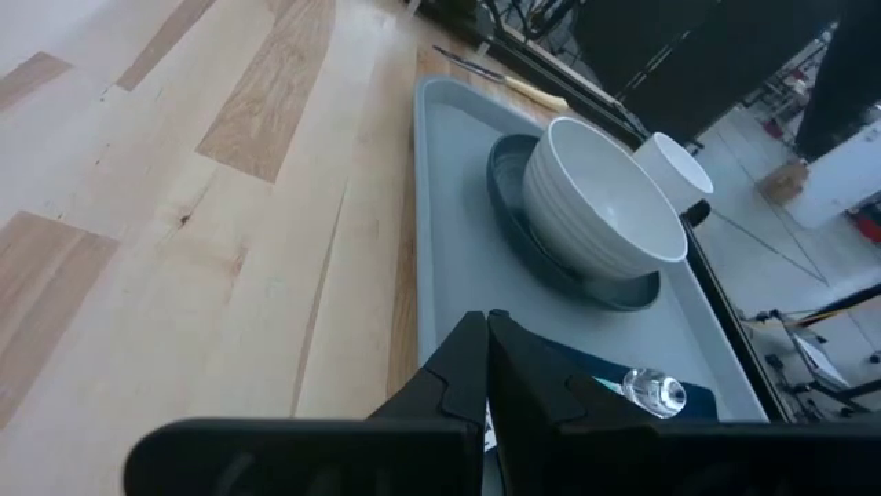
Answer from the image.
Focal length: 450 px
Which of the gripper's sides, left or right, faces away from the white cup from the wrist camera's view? left
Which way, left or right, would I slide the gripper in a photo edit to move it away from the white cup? left
